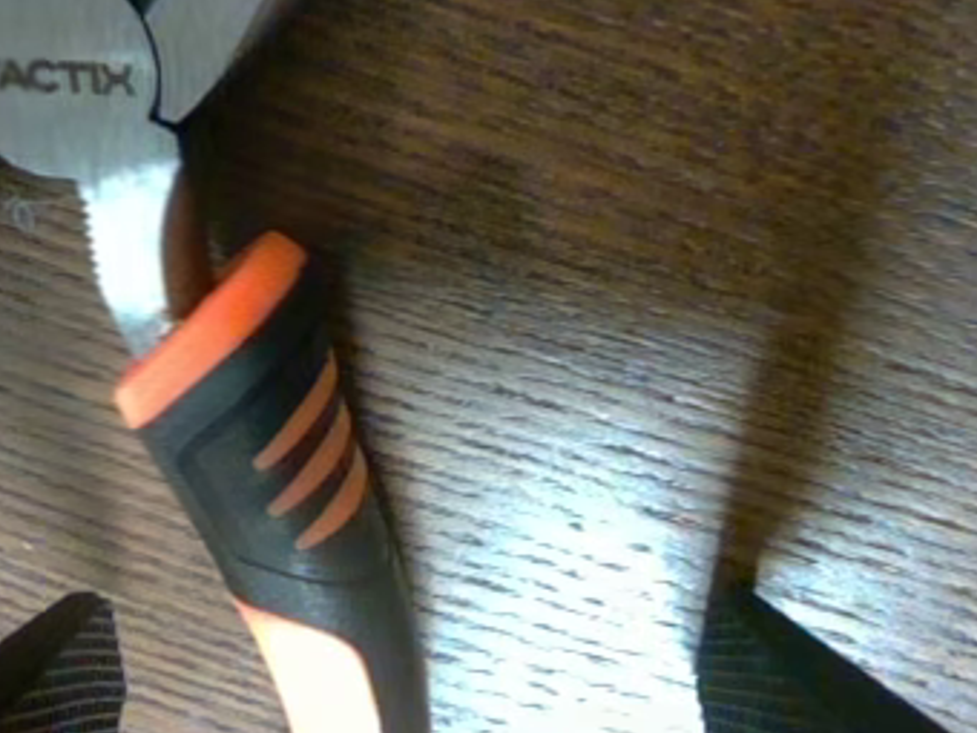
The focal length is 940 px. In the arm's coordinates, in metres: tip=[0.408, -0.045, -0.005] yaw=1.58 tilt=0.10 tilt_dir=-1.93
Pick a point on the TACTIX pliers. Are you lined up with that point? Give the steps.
TACTIX pliers: at (56, 73)
Where the gripper would land: (403, 641)
Gap right in the picture ~ -0.024 m
Gap up in the picture ~ 0.057 m
Picture right, in the arm's axes = (cos(yaw), sin(yaw)) = (cos(1.58), sin(1.58)) = (-0.009, 1.000)
Picture up, in the arm's axes = (-sin(yaw), cos(yaw)) = (-1.000, -0.009)
Move = gap right * picture right + gap up * picture up = -0.024 * (-0.009, 1.000) + 0.057 * (-1.000, -0.009) = (-0.057, -0.025) m
New position = tip + move = (0.408, -0.045) + (-0.057, -0.025) = (0.351, -0.070) m
Distance to move = sqrt((-0.057)**2 + (-0.025)**2) = 0.062 m
Lined up (within 0.02 m)? 0.062 >= 0.02, so no
